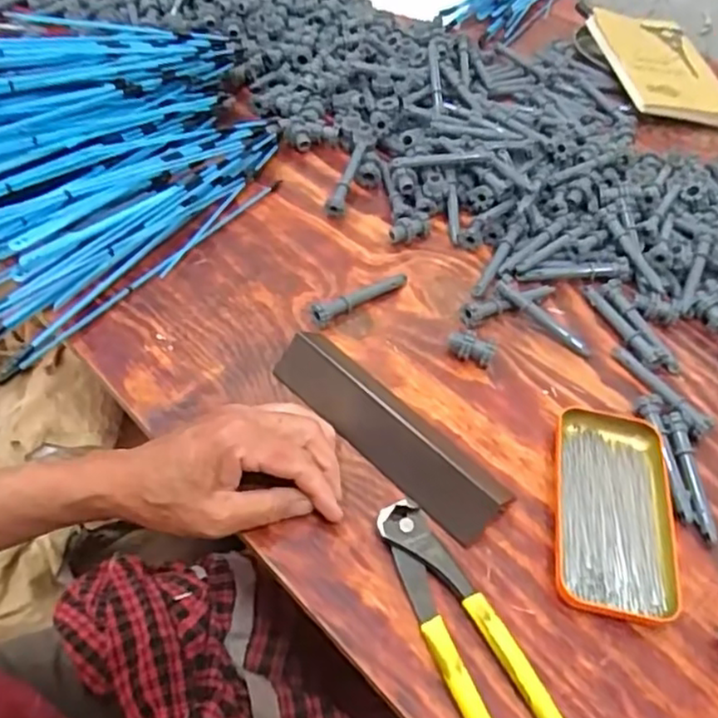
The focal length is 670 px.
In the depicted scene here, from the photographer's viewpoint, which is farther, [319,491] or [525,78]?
[525,78]

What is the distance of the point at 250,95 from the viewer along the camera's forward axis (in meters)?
0.753

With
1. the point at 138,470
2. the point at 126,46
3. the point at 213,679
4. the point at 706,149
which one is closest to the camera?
the point at 138,470

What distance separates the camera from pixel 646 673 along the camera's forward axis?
1.338ft

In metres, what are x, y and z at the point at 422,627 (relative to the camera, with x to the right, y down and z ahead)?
(0.038, 0.158, 0.406)

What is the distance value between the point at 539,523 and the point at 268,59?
61.1 centimetres

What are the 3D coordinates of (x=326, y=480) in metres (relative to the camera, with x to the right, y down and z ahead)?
(-0.021, 0.078, 0.440)

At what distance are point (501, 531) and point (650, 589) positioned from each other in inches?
3.92

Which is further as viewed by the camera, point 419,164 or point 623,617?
point 419,164

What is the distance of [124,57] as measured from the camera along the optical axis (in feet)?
2.096

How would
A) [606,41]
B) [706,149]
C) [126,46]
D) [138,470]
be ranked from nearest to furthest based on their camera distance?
[138,470], [126,46], [706,149], [606,41]

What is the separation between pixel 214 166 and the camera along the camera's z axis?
2.028 feet

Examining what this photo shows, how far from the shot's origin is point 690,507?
471 mm

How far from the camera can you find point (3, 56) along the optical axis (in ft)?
1.889

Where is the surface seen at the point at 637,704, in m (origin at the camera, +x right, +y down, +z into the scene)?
(0.162, 0.199, 0.398)

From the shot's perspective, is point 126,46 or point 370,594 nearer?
point 370,594

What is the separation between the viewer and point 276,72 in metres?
0.769

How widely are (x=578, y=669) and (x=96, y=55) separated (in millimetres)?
655

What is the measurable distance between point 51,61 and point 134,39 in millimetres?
83

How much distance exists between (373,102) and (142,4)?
0.354 m

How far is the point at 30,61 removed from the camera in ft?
1.938

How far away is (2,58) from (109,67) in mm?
97

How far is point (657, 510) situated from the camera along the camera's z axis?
472 mm
